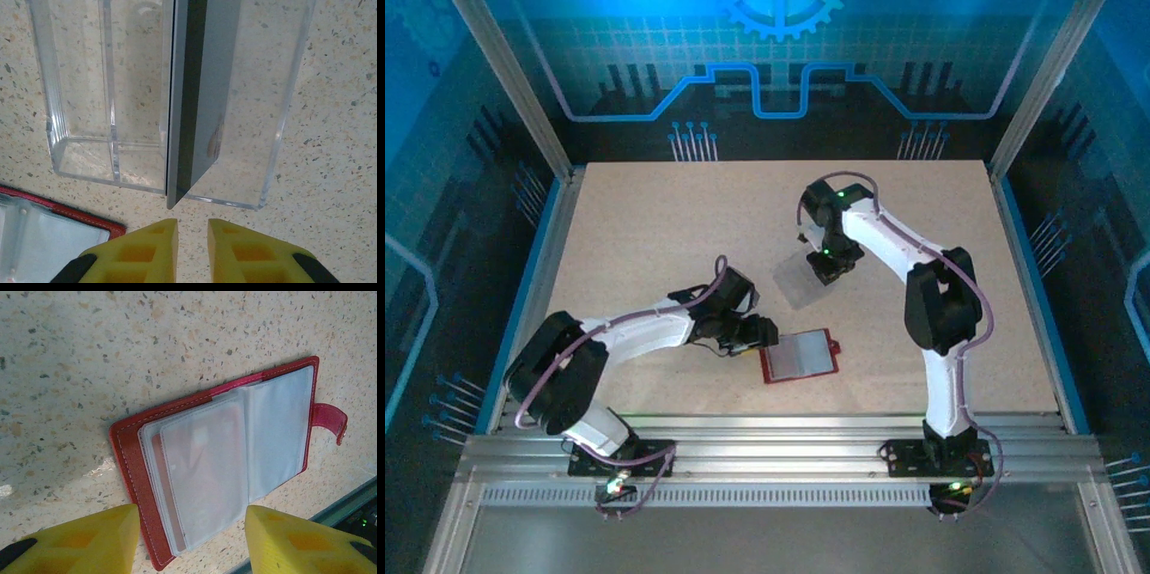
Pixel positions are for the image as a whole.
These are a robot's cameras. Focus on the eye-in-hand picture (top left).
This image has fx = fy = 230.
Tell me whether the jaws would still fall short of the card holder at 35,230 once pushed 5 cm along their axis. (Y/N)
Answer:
Y.
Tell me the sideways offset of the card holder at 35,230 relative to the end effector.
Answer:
12.2 cm to the left.
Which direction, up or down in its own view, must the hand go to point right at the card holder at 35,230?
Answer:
I'd say down.
